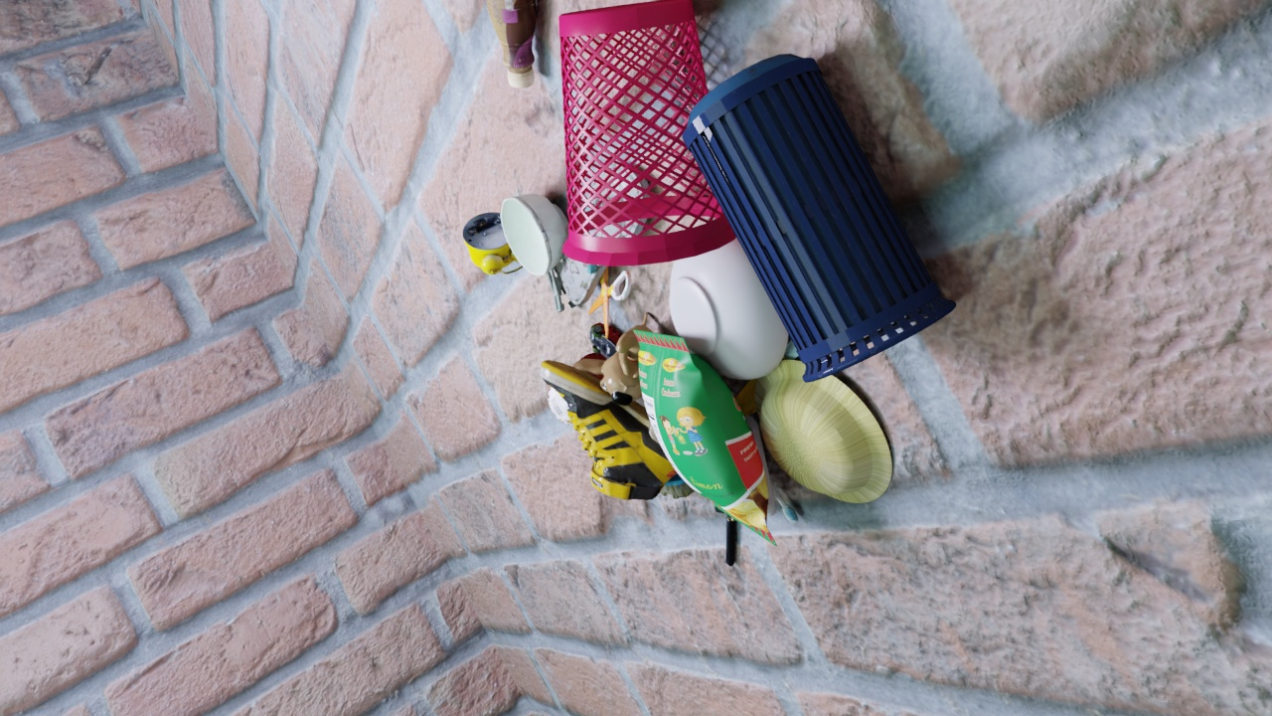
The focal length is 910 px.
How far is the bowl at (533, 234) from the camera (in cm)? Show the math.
Edge pixels: (534, 193), (534, 275)
Actual span parallel to the image plane ≈ 11.4 cm
Span in the image = 275 - 193 = 82 px
Distance = focal length · actual span / span in the image = 910 · 11.4 / 82 = 126.5 cm
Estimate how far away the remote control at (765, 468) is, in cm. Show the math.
Edge pixels: (753, 415), (767, 514)
Actual span parallel to the image plane ≈ 11.8 cm
Span in the image = √((767 - 753)² + (514 - 415)²) = 100 px
Distance = focal length · actual span / span in the image = 910 · 11.8 / 100 = 107.4 cm
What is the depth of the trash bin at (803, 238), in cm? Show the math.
Edge pixels: (743, 69), (885, 350)
Actual span parallel to the image plane ≈ 26.7 cm
Span in the image = √((885 - 743)² + (350 - 69)²) = 315 px
Distance = focal length · actual span / span in the image = 910 · 26.7 / 315 = 77.1 cm
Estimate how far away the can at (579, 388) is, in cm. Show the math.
Edge pixels: (556, 361), (569, 423)
Actual span parallel to the image plane ≈ 9.4 cm
Span in the image = √((569 - 556)² + (423 - 361)²) = 63 px
Distance = focal length · actual span / span in the image = 910 · 9.4 / 63 = 135.8 cm
